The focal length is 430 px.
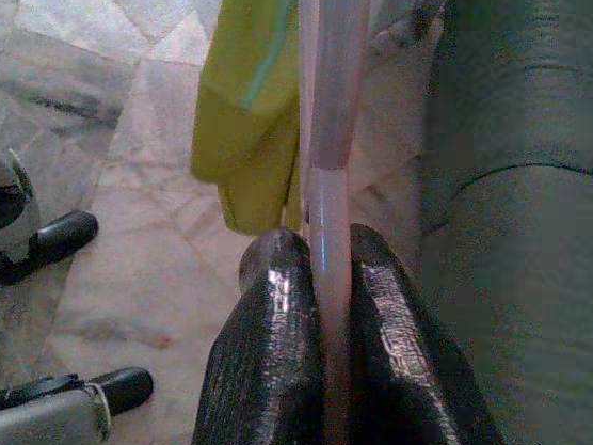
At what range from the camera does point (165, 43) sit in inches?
36.25

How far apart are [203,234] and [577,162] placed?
1.958 ft

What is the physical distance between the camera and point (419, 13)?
1125mm

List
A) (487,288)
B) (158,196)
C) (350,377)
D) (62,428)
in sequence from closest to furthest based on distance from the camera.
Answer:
(350,377) < (62,428) < (487,288) < (158,196)

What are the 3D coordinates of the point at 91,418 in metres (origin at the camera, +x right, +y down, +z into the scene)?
(-0.203, 0.194, 0.420)

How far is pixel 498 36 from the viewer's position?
645 millimetres

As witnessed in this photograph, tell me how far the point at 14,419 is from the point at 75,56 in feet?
2.54

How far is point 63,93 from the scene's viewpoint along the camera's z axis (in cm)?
83.7

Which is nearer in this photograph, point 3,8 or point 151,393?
point 151,393

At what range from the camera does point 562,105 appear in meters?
0.55

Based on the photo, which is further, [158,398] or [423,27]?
[423,27]

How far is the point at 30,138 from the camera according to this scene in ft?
2.61

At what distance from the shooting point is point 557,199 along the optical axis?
1.689ft

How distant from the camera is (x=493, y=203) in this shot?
55.4 cm

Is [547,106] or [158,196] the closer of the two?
[547,106]

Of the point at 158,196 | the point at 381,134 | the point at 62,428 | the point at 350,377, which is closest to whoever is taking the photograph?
the point at 350,377

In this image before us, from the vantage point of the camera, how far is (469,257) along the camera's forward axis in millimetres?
562

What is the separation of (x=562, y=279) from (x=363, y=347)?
1.658ft

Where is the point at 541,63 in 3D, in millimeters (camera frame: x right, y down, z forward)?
(330, -214, 581)

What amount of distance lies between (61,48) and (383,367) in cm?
102.2

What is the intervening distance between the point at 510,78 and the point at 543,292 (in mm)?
303

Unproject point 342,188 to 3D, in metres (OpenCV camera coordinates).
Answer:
(0.008, -0.006, 0.073)

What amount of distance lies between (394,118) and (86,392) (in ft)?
2.70
